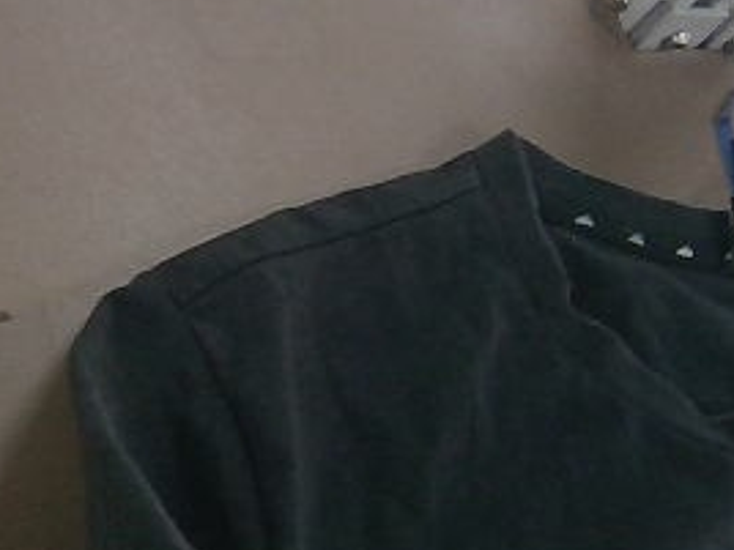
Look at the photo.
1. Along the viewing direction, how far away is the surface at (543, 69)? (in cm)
45.8 centimetres
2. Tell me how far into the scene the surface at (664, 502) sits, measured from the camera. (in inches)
15.2 inches
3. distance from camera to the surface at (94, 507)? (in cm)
30.4 centimetres
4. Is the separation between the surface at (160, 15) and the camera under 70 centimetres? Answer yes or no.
Yes
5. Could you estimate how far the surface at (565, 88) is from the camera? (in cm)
45.9 centimetres
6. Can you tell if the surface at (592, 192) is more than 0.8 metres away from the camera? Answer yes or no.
No
